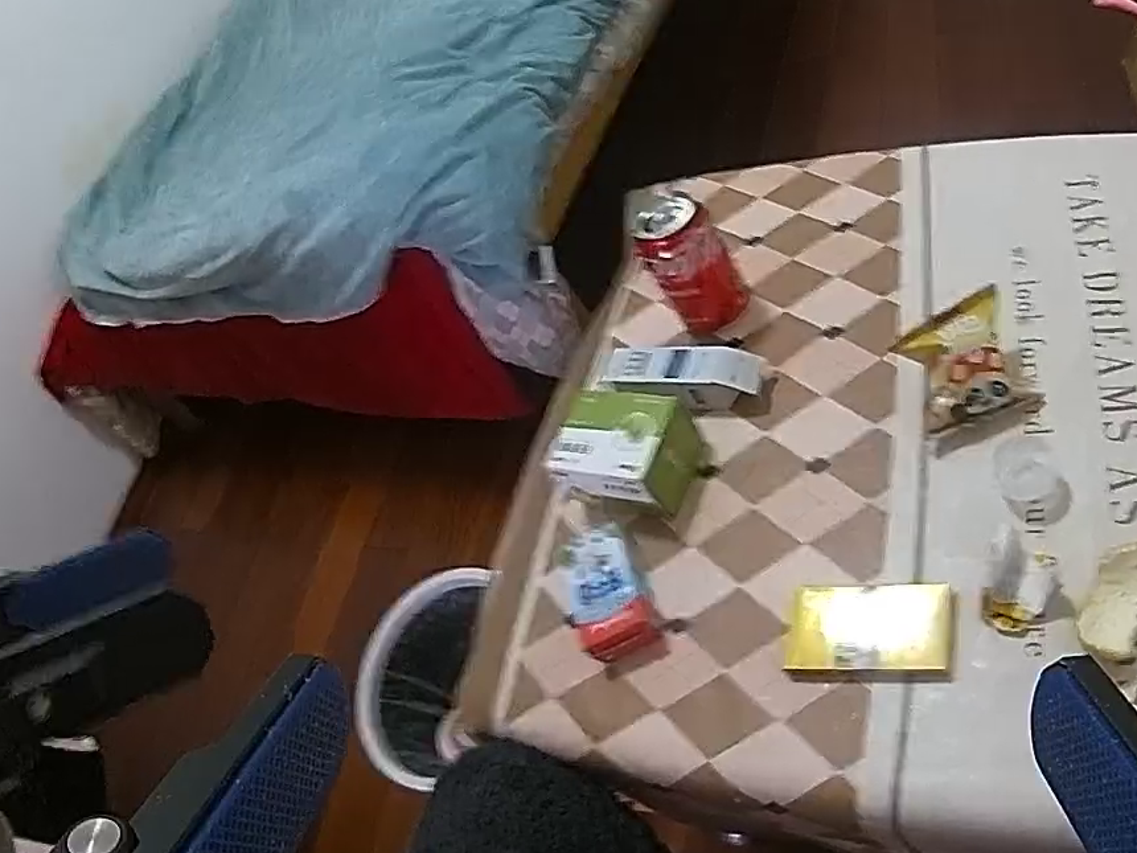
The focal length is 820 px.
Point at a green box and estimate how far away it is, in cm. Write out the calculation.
Position in the image: (624, 447)
Edges: (563, 422), (701, 472)
Size in pixels = sqrt((701 - 563)^2 + (472 - 422)^2) = 147 px
Physical size ≈ 11.2 cm
Distance from the camera = focal length * physical size / size in pixels = 820 * 11.2 / 147 = 62.5 cm
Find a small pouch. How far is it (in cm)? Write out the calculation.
Position in the image: (607, 583)
Edges: (567, 611), (641, 575)
Size in pixels = sqrt((641 - 567)^2 + (611 - 575)^2) = 82 px
Physical size ≈ 5.9 cm
Distance from the camera = focal length * physical size / size in pixels = 820 * 5.9 / 82 = 59.0 cm
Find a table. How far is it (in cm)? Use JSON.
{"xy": [971, 769], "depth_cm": 45.1}
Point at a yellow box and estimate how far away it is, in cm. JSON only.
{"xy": [871, 627], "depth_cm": 51.7}
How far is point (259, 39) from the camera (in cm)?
179.2
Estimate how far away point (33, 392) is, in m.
1.532
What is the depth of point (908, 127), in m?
1.386
